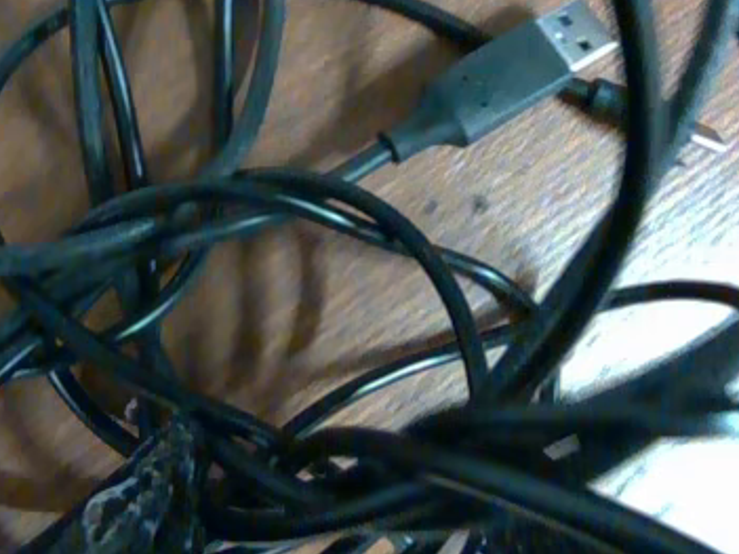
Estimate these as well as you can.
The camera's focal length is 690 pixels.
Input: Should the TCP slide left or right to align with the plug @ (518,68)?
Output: Right, judging by the image.
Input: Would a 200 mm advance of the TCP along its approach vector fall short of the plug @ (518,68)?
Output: No.
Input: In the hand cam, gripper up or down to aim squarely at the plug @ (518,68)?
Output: Up from the camera's view.
